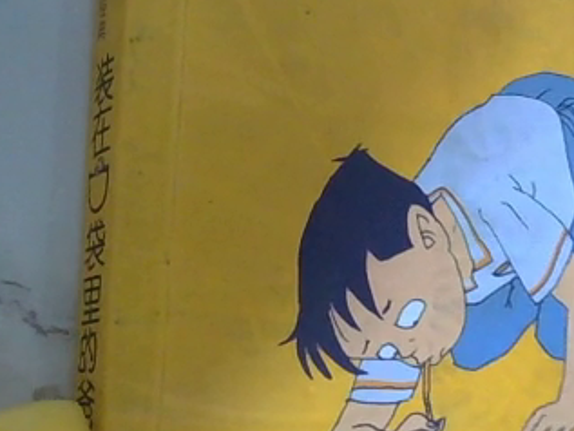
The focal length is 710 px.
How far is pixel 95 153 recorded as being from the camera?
99 millimetres

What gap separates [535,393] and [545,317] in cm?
1.4

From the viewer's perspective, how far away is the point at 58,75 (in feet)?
0.327

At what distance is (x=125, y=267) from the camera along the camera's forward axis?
0.095 meters

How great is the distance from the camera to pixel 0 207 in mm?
97

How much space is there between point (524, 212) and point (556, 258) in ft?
0.040

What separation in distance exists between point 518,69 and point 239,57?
0.053 m

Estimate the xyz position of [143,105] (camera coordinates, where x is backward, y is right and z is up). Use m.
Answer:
(-0.095, -0.018, 0.014)

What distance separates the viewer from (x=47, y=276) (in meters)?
0.101

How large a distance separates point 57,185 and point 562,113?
8.8 cm

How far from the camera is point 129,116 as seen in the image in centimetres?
9.4

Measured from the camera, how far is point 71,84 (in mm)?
101

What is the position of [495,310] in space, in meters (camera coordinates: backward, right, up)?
(-0.124, 0.038, -0.017)

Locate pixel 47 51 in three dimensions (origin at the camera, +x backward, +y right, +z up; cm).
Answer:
(-9.9, -3.1, 2.1)

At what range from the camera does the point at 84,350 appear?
0.100 metres

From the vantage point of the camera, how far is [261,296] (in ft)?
0.338

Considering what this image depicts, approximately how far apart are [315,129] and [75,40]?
0.114 ft
